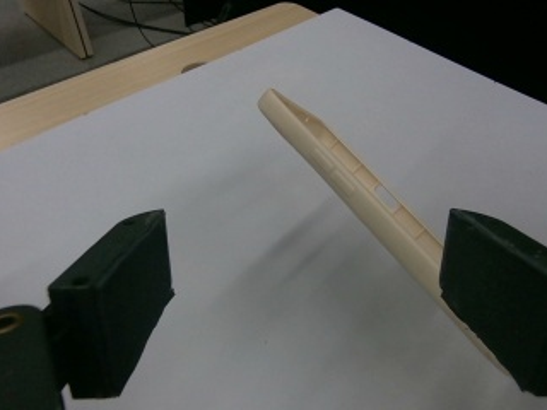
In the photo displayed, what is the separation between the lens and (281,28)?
535mm

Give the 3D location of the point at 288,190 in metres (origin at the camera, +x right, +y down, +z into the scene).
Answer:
(0.012, -0.012, 0.315)

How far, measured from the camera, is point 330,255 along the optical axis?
0.28m

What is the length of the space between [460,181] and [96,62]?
1605 millimetres

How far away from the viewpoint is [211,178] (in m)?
0.32

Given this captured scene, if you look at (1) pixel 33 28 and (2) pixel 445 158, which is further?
(1) pixel 33 28

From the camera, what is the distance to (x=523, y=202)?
32.6 cm

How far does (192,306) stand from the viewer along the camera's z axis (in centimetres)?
24.3

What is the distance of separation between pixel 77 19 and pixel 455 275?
174.4cm

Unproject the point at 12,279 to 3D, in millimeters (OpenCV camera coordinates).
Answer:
(-172, 49, 244)

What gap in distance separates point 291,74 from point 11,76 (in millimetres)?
1509

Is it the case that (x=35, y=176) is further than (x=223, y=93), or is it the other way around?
(x=223, y=93)

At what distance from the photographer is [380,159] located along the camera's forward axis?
348 mm

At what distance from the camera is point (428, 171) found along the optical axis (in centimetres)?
34.2

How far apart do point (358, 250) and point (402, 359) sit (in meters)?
0.08

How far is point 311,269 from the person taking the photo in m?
0.27

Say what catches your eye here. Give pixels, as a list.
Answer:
- case (359, 183)

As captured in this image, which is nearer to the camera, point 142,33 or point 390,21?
point 390,21
